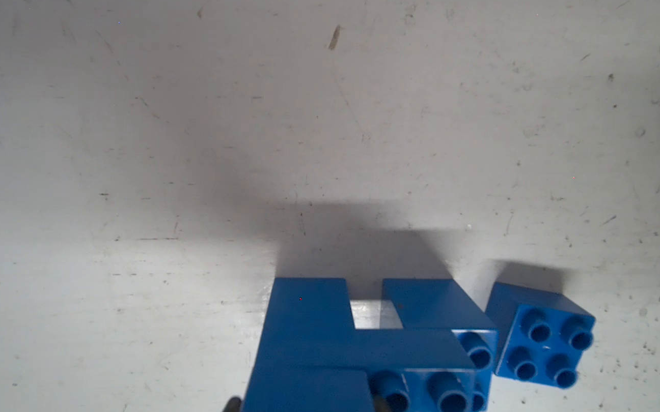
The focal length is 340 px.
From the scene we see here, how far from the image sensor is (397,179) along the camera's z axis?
14.3cm

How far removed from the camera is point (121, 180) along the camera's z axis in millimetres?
137

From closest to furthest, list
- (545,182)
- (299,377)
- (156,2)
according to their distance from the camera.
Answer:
(299,377), (156,2), (545,182)

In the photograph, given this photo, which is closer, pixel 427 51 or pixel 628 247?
pixel 427 51

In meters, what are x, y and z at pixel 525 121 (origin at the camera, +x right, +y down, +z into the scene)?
(0.075, -0.030, 0.140)

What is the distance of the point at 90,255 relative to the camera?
14.2cm

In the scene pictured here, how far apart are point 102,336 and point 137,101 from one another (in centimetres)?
10.2

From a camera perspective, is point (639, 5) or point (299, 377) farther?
point (639, 5)

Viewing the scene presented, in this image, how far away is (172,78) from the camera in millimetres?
130

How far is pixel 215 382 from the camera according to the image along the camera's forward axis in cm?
15.9

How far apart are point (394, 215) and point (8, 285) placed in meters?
0.174

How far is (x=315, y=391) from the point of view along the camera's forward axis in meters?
0.084

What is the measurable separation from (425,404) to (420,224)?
0.221ft

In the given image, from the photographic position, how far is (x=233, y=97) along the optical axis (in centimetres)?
13.3

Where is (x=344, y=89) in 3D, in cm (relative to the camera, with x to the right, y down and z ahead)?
(0.5, -4.2, 13.4)

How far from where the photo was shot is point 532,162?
14.4 cm

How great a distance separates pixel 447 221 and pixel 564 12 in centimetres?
8.1
